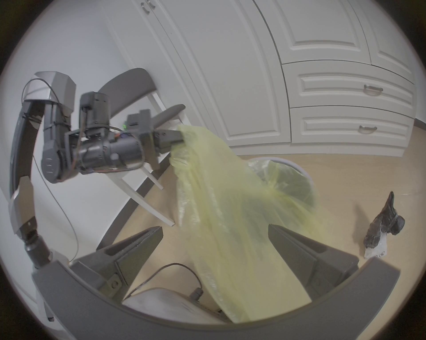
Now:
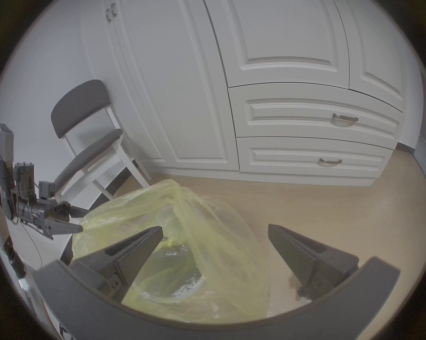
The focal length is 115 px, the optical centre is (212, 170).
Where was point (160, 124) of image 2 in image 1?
[213, 103]
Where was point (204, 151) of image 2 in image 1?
[258, 125]
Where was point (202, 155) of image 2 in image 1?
[255, 129]
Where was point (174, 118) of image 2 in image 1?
[229, 95]
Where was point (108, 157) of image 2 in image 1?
[174, 126]
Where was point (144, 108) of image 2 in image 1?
[195, 89]
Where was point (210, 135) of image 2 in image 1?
[264, 108]
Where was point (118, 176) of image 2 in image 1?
[161, 164]
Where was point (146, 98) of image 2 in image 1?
[198, 78]
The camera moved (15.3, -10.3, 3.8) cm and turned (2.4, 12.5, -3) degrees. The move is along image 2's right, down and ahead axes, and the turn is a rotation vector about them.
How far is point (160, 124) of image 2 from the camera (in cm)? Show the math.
Match in image 1: (213, 103)
Lens distortion: too large to triangulate
Depth by eye ≈ 50.0 cm
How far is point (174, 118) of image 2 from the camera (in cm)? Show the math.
Match in image 1: (229, 95)
Lens distortion: too large to triangulate
Depth by eye ≈ 45.6 cm
